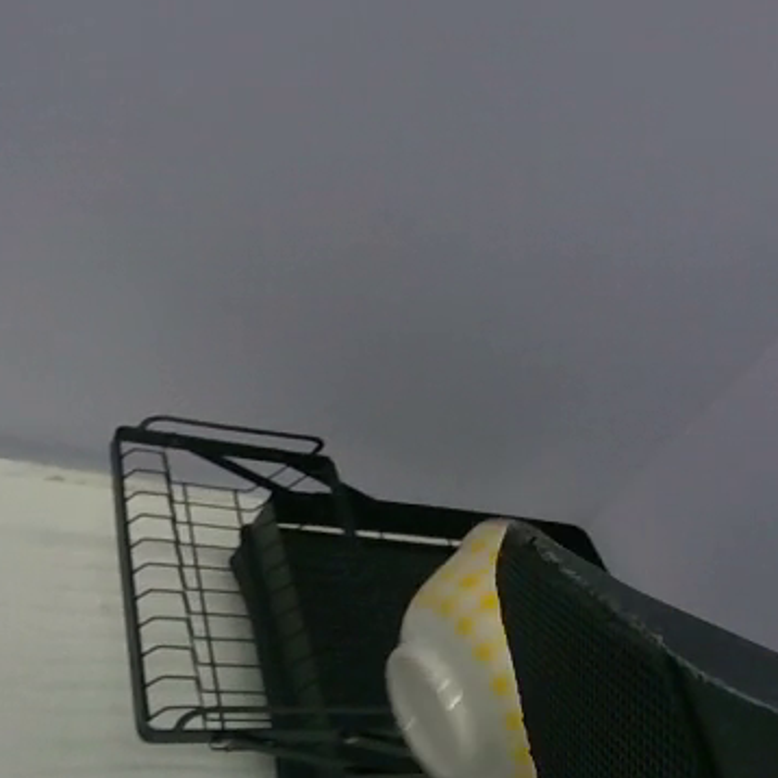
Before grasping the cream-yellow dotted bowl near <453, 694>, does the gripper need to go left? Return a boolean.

False

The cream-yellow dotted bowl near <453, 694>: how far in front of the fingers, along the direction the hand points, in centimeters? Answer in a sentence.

The forward distance from the fingertips along the approach axis to the cream-yellow dotted bowl near <453, 694> is 5.7 cm.

